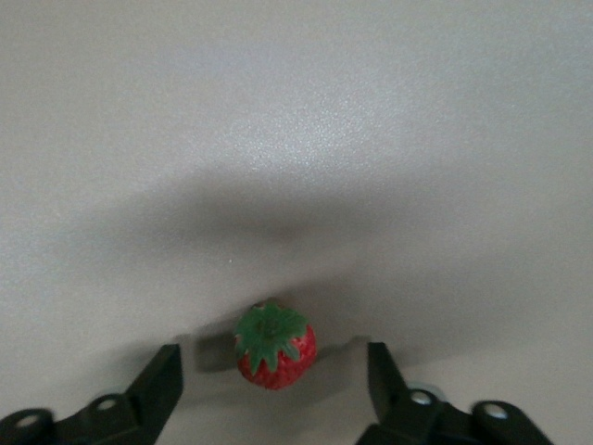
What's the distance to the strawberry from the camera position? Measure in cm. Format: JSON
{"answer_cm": 13.9}
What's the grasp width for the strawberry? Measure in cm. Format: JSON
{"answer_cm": 3.1}
